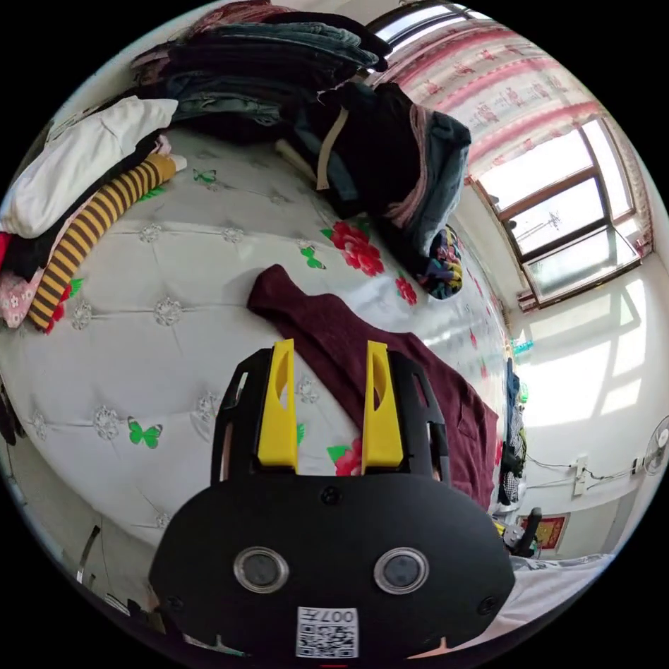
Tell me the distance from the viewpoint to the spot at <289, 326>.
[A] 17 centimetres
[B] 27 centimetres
B

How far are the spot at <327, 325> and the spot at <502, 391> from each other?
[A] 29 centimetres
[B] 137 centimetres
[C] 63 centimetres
B

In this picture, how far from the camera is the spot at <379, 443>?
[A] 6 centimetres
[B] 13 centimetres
A

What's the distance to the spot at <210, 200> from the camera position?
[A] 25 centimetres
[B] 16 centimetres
A

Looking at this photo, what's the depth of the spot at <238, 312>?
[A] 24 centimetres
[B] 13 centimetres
A

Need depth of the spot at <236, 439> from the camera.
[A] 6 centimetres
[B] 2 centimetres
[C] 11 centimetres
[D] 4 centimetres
A

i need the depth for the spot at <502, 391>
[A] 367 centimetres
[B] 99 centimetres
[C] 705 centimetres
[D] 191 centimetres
B

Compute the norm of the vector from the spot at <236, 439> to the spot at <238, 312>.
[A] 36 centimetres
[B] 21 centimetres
B

